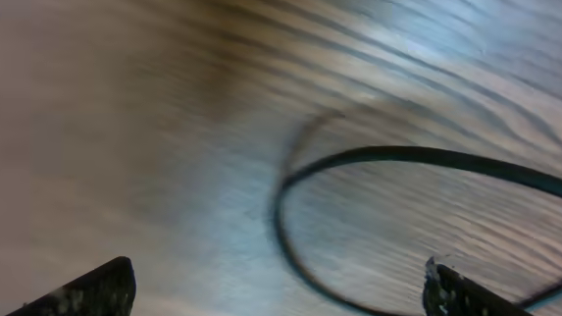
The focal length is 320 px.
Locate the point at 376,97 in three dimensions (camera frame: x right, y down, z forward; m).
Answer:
(0.035, -0.022, 0.118)

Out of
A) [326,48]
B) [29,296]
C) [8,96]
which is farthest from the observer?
[29,296]

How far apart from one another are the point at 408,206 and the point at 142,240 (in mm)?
129

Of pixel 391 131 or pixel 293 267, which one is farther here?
pixel 293 267

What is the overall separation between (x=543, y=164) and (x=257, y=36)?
0.388ft

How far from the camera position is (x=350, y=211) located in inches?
5.46

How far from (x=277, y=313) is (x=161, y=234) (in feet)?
0.246

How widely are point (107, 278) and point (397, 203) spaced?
0.357 ft

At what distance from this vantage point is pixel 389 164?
12.8 cm

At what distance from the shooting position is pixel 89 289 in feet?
0.241

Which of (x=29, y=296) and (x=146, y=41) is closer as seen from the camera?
(x=146, y=41)

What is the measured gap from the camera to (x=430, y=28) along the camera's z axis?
0.106 metres

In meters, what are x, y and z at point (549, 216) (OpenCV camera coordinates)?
(0.110, 0.024, 0.128)

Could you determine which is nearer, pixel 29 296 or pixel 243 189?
pixel 243 189

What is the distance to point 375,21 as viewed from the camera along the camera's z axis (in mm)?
108

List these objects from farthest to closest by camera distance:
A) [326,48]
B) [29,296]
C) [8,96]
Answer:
[29,296] > [8,96] > [326,48]

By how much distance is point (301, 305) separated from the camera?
0.166 m

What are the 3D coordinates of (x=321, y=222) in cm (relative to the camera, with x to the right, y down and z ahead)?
(1.8, 2.9, 14.3)

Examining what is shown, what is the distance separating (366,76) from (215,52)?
0.056 metres

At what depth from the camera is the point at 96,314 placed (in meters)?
0.076

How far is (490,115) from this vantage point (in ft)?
0.377

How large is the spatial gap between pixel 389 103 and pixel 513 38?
0.142 feet

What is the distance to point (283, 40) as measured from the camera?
114 millimetres
